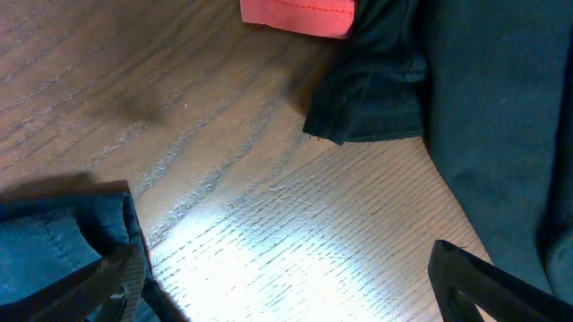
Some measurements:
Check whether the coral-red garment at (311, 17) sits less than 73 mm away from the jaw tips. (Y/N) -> N
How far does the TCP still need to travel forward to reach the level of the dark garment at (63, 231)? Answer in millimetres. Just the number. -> 43
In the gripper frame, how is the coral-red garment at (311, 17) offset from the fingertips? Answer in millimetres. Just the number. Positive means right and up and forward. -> [13, 76, 85]
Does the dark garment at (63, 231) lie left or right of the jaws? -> left
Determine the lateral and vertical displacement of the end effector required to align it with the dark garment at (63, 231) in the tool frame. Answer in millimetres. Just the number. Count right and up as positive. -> [-111, -21]
